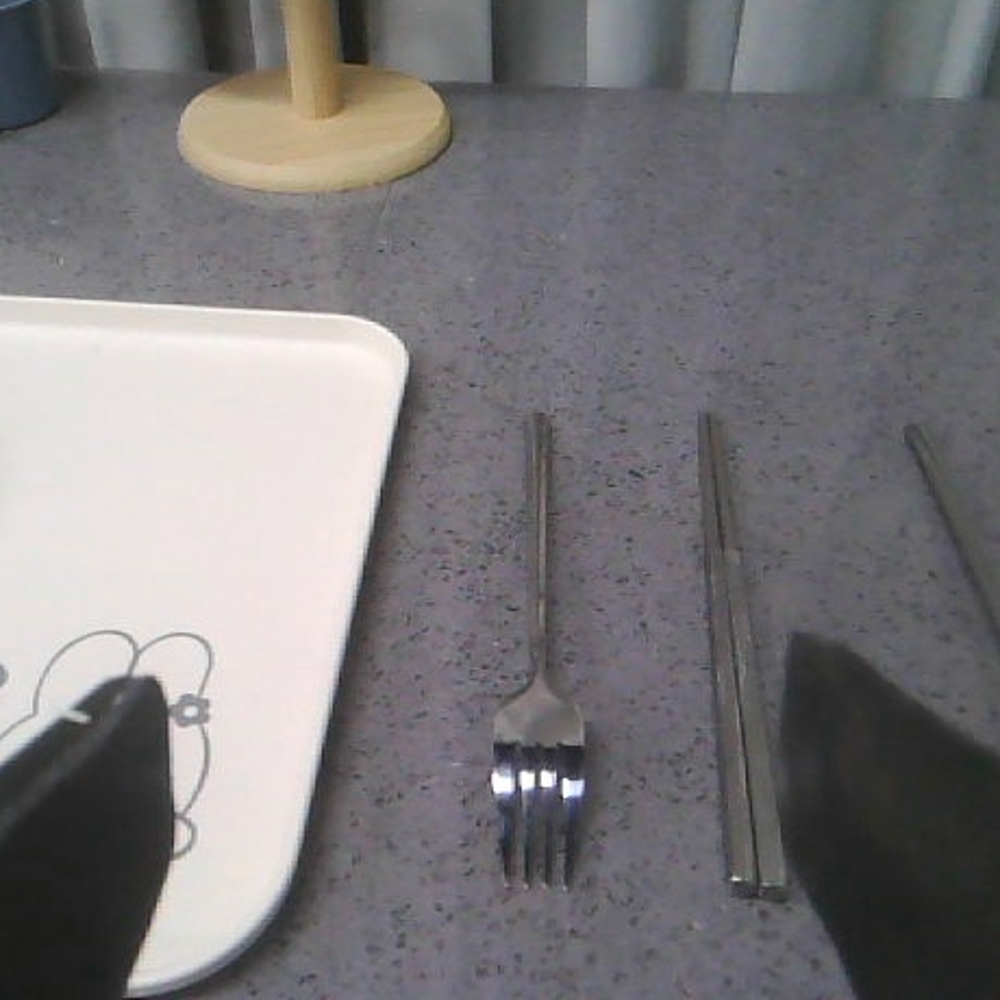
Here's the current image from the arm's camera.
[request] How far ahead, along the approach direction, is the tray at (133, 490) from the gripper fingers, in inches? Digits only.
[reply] 9.6
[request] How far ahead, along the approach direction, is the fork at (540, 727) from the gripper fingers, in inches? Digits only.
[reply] 6.0
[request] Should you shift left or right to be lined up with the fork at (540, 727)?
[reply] right
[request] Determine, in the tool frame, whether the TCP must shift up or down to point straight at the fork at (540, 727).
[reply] down
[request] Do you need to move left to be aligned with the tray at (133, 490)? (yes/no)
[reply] yes
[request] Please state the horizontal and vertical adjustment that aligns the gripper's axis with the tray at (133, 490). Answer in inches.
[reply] left: 4.7 and down: 2.8
